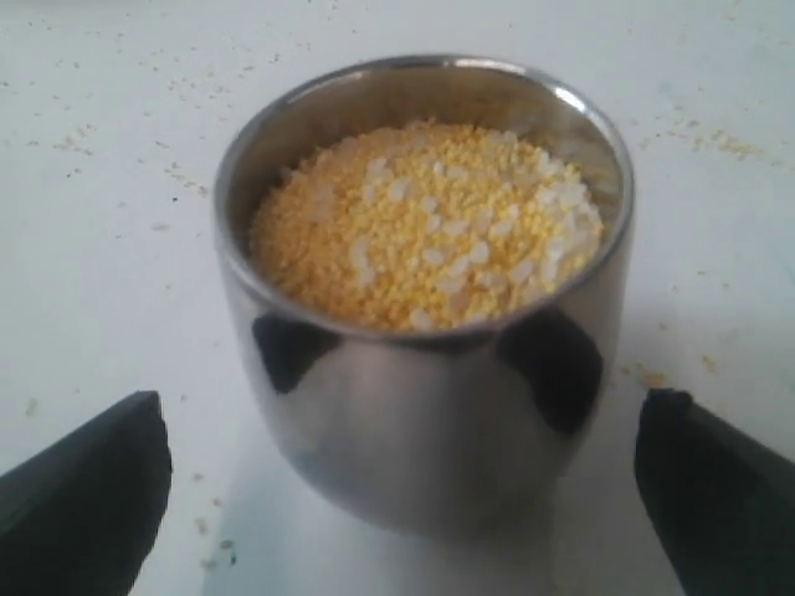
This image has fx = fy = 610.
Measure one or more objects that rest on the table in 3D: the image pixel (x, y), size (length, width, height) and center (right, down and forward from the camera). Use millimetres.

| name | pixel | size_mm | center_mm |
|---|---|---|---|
| stainless steel cup | [460, 431] | [70, 65, 77] | [6, 6, 125] |

